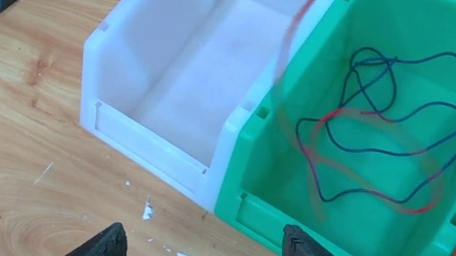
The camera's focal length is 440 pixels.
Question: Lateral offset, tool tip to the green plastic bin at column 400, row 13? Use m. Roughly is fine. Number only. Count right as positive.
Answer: 0.12

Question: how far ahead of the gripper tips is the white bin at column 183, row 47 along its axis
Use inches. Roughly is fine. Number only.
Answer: 9

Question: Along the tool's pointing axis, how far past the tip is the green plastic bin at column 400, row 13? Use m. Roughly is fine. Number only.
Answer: 0.17

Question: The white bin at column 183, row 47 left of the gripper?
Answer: yes

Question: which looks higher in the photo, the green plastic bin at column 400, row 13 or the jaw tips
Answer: the green plastic bin at column 400, row 13

